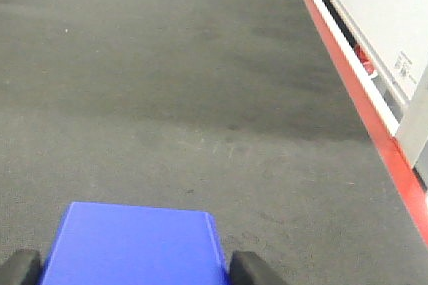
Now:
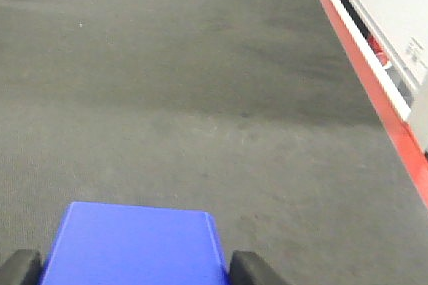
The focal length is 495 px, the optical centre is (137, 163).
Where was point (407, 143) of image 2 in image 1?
[396, 160]
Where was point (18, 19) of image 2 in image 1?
[2, 23]
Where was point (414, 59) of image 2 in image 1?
[403, 73]
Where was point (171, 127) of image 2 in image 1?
[157, 139]
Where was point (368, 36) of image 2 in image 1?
[356, 48]
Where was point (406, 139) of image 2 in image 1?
[395, 156]
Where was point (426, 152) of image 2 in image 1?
[415, 169]
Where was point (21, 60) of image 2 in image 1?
[4, 66]
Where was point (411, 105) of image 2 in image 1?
[400, 120]
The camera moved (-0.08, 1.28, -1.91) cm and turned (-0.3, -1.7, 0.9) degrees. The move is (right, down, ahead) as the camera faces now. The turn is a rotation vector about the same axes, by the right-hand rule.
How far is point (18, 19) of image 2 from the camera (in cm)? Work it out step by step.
Same point in image 1: (2, 23)
Lens distortion: small
Corrected for the turn = (2, 23) rotated by (0.3, 1.7, -0.9) degrees = (15, 23)
Shift in y = 23 - 19 = 4 px, too small to triangulate
Depth ≈ 87.6 cm
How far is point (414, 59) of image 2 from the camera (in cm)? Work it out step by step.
Same point in image 1: (403, 73)
Lens distortion: small
Corrected for the turn = (403, 73) rotated by (0.3, 1.7, -0.9) degrees = (421, 64)
Shift in x = 421 - 414 = 7 px, too small to triangulate
Depth ≈ 71.1 cm
